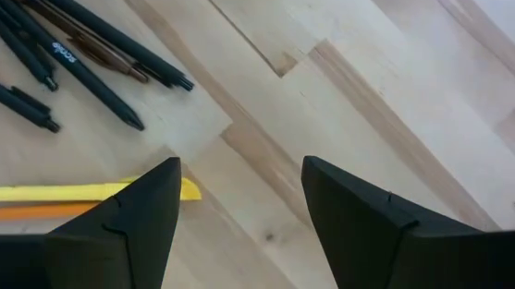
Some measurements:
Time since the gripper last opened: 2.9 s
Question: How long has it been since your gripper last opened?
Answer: 2.9 seconds

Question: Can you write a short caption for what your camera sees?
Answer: Several dark pens and two brightly coloured strips lie on a wooden surface in front of a black gripper.

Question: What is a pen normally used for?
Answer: A pen is normally used for writing or drawing with ink.

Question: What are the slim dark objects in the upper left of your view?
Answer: They look like pens.

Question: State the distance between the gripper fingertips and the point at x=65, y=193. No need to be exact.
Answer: around 14 cm

